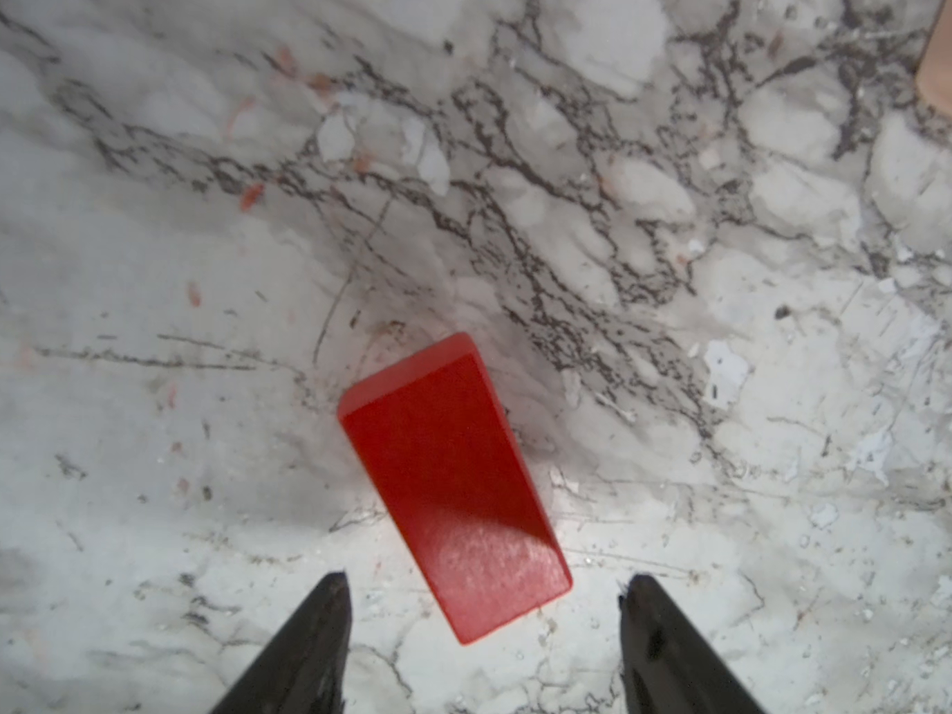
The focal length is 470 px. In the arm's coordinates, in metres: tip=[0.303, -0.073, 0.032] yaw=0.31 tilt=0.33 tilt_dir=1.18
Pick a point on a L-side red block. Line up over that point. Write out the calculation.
L-side red block: at (449, 481)
Going straight down, the gripper lands at: (477, 569)
Error right in the picture ≈ -0.006 m
Error up in the picture ≈ 0.020 m
Picture right, in the arm's axes = (cos(yaw), sin(yaw)) = (cos(0.31), sin(0.31)) = (0.952, 0.305)
Picture up, in the arm's axes = (-sin(yaw), cos(yaw)) = (-0.305, 0.952)
Move = error right · picture right + error up · picture up = -0.006 · (0.952, 0.305) + 0.020 · (-0.305, 0.952) = (-0.012, 0.017) m
New position = tip + move = (0.303, -0.073) + (-0.012, 0.017) = (0.291, -0.056) m
Length of the move = √((-0.012)² + 0.017²) = 0.021 m
Already lined up (within 0.02 m)? 0.021 ≥ 0.02, so no
